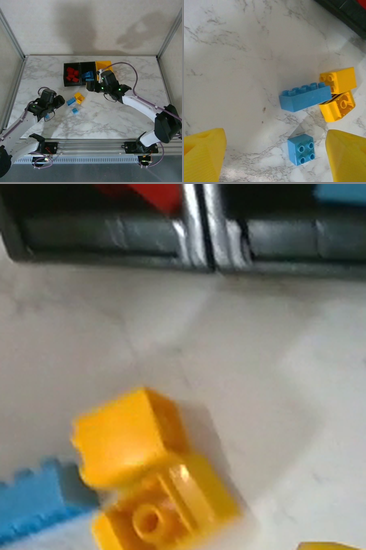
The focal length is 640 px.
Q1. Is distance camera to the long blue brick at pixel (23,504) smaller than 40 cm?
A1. yep

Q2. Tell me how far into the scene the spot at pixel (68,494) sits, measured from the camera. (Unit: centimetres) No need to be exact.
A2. 28

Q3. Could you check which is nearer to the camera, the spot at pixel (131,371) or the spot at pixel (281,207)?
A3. spot at pixel (281,207)

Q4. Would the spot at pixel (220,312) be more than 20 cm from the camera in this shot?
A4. yep

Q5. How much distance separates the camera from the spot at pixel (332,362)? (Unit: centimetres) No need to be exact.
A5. 28

